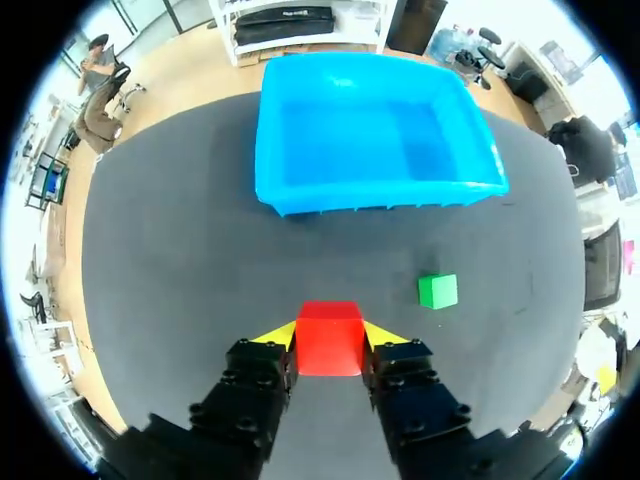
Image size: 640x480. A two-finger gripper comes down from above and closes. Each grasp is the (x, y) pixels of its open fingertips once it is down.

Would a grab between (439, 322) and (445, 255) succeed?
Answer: Yes

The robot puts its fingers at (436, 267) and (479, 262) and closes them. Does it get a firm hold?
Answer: No

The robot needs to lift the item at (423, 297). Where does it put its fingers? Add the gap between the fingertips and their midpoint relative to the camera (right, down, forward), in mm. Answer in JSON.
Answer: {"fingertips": [[423, 265], [442, 311]], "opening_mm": 55, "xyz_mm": [106, 46, 194]}

